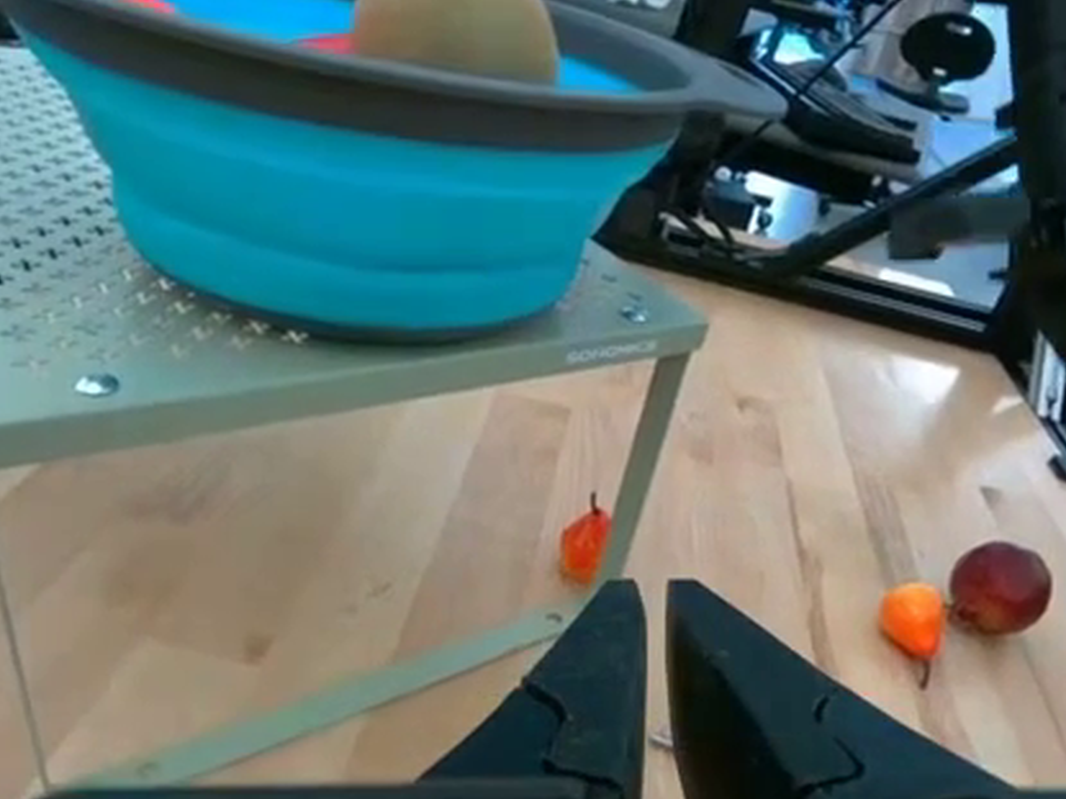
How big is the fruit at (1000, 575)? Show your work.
Actual size ≈ 4.5 cm
Edge pixels: (1000, 543), (1000, 633)
Size in pixels = 633 - 543 = 90 px
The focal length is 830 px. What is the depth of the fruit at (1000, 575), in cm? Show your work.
Depth = focal length * actual size / size in pixels = 830 * 4.5 / 90 = 41.5 cm
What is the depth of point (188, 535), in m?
0.370
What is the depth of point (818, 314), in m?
0.759
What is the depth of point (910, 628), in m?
0.402
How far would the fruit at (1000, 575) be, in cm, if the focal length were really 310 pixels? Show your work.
Depth = focal length * actual size / size in pixels = 310 * 4.5 / 90 = 15.5 cm
